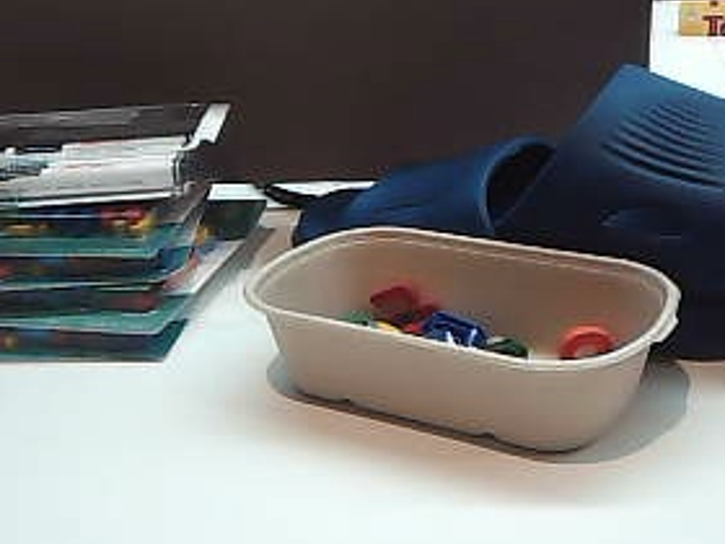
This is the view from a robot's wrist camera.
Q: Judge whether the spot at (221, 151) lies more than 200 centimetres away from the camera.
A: No.
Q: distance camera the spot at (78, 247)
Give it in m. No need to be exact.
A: About 0.61 metres.
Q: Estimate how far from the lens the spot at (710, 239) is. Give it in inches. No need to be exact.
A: About 20 inches.
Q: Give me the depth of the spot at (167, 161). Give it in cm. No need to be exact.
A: About 64 centimetres.
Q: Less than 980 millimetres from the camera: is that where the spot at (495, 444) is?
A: Yes.
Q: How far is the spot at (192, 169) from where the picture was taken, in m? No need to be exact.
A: About 0.66 metres.
